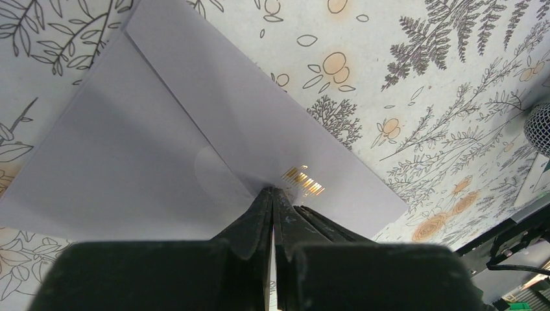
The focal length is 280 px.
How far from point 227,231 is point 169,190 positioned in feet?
0.17

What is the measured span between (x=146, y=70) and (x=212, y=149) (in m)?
0.04

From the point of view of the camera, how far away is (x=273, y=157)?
0.454 feet

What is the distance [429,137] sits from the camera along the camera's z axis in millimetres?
180

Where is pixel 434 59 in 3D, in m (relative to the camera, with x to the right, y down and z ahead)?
(0.081, -0.050, 0.141)

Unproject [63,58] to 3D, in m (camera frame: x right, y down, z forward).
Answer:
(-0.065, -0.030, 0.084)

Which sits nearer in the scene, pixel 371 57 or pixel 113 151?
pixel 113 151

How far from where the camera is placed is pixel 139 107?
0.329 ft

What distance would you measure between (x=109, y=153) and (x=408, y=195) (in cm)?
20.1

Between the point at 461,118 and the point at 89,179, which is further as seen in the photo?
the point at 461,118

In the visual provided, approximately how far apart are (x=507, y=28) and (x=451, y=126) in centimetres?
6.0

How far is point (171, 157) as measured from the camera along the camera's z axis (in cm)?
11.7

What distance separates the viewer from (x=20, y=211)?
0.11 metres

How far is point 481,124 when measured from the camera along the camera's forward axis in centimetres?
19.5

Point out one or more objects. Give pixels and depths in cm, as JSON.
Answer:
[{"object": "pale lavender envelope", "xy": [161, 135], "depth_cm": 11.0}]

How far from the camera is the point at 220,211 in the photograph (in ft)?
0.48

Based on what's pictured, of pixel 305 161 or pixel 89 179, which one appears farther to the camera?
pixel 305 161

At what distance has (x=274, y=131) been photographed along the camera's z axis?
5.10 inches
